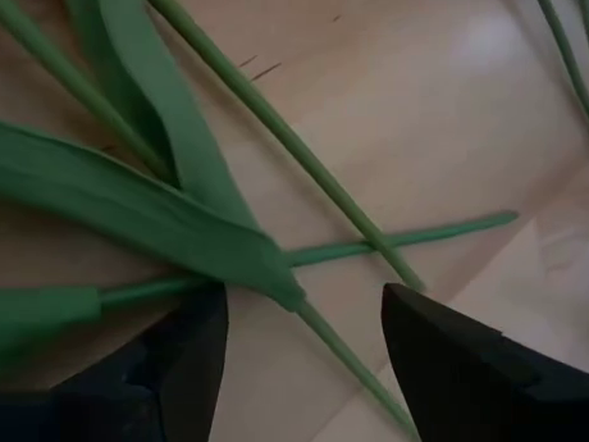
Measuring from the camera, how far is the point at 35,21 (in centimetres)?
8.0

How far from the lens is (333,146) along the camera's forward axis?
130 millimetres

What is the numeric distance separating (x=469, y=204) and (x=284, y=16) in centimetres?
10.8

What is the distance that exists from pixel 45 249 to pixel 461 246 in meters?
0.15

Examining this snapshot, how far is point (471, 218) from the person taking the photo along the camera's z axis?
0.584ft

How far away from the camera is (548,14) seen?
0.20 metres

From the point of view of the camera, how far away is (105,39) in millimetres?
85

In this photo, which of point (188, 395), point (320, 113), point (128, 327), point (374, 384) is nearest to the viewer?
point (188, 395)

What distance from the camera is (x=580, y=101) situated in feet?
0.75

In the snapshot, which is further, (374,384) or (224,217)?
(374,384)

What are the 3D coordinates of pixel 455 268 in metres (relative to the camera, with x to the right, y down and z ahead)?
(0.066, 0.020, 0.175)

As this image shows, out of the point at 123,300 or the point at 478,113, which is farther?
the point at 478,113

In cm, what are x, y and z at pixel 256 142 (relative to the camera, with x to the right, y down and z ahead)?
(-1.1, -2.1, 11.3)

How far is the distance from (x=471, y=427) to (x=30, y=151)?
93mm

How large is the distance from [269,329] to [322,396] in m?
0.03

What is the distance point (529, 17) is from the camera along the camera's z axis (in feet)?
0.62

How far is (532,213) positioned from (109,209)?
0.20 m

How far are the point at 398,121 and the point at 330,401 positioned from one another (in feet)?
0.32

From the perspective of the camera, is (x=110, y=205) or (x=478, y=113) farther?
(x=478, y=113)

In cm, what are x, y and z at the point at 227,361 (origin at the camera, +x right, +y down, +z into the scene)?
(-1.9, 3.9, 11.4)

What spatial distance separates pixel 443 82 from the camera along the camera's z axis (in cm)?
15.8

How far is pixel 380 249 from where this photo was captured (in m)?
0.14

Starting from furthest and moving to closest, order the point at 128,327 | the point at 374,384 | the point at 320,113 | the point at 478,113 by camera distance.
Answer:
the point at 478,113, the point at 374,384, the point at 320,113, the point at 128,327
